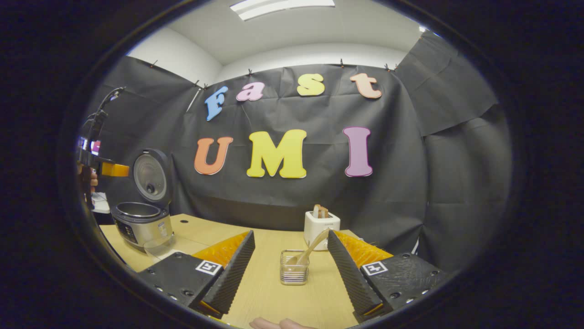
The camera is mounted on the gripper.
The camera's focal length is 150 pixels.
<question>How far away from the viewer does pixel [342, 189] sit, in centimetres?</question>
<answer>73.9 centimetres</answer>
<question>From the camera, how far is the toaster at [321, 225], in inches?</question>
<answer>21.1 inches</answer>
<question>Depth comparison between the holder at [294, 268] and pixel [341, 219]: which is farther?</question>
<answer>pixel [341, 219]</answer>
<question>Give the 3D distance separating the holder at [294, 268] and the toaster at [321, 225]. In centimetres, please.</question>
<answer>24.8 centimetres</answer>
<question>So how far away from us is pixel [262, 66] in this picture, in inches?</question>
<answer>42.9 inches</answer>
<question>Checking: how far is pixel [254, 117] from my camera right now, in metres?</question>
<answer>0.892 metres</answer>
